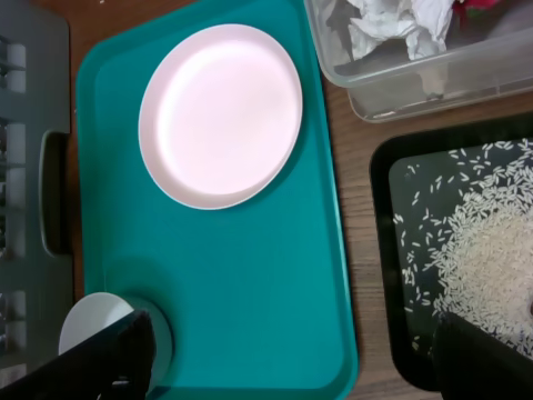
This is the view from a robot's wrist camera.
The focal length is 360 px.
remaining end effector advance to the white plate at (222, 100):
30.9 cm
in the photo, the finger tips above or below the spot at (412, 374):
Above
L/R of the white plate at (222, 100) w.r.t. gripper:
Left
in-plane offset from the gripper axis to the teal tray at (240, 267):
5.3 cm left / 13.8 cm down
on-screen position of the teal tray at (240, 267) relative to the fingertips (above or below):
Above
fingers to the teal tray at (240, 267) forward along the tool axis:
22.3 cm
